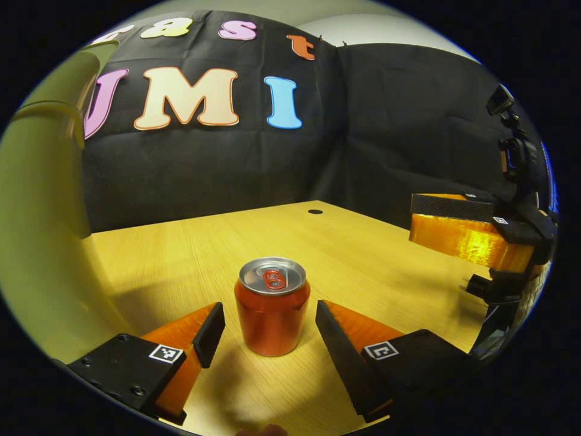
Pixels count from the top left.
[INFO] depth to the spot at (404, 237): 47.1 cm
[INFO] depth at the can near (272, 313): 10.6 cm
[INFO] farther from lens, the spot at (287, 133) or the table near (367, 266): the spot at (287, 133)
[INFO] depth order the spot at (207, 300) vs the spot at (353, 326) - farther: the spot at (207, 300)
[INFO] depth order the spot at (125, 247) vs the spot at (148, 152) - farther: the spot at (148, 152)
[INFO] the spot at (182, 198) depth from viewpoint: 54.5 cm
